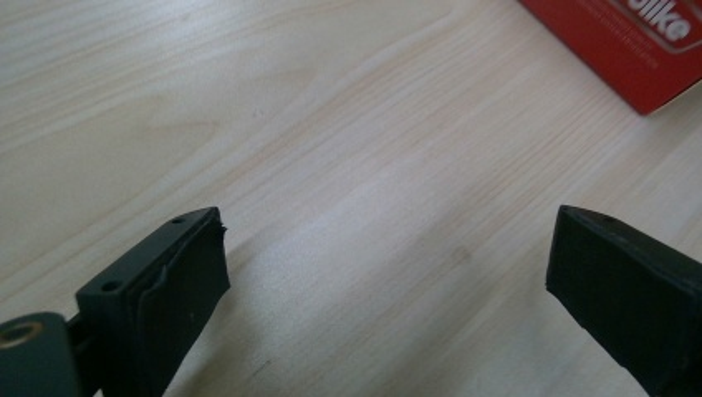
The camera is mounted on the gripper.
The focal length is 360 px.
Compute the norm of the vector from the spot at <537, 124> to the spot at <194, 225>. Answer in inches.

~5.4 in

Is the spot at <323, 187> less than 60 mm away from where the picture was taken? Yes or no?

No

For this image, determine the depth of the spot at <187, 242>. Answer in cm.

Roughly 7.2 cm.

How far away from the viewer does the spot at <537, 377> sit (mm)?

I'd estimate 109 mm.

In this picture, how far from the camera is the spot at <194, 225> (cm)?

Its depth is about 7.6 cm.

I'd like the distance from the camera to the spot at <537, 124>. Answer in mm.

It's roughly 149 mm from the lens.

